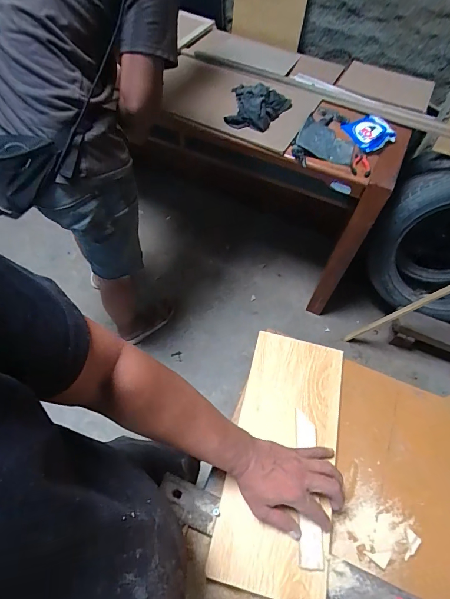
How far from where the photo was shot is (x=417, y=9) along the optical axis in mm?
1302

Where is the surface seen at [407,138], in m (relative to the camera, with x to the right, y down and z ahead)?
(0.578, -0.511, 1.087)

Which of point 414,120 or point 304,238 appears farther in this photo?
point 304,238

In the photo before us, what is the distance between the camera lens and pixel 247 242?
1907 millimetres

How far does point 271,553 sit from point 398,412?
0.990ft

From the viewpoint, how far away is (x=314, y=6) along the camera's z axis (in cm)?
144.0

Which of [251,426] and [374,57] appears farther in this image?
[374,57]

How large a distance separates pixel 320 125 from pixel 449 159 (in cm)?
58.3

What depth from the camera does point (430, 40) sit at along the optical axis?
1.354 metres

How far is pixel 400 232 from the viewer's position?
128.7cm

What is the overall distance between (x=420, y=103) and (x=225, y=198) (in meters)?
0.854

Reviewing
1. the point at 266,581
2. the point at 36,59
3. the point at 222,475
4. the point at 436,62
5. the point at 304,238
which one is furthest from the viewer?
the point at 304,238

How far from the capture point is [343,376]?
605 millimetres

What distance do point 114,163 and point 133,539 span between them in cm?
71.2

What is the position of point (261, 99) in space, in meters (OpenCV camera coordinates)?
(0.111, -0.615, 1.054)

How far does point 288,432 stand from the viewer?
54.0 cm

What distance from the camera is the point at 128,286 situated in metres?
1.436

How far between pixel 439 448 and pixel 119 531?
0.538 m

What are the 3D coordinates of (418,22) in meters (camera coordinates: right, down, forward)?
(0.752, -1.080, 1.333)

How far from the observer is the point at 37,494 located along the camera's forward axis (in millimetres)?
183

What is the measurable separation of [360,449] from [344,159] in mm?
808

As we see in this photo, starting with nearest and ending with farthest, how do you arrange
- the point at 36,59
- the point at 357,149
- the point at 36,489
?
the point at 36,489 → the point at 36,59 → the point at 357,149

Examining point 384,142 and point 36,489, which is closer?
point 36,489
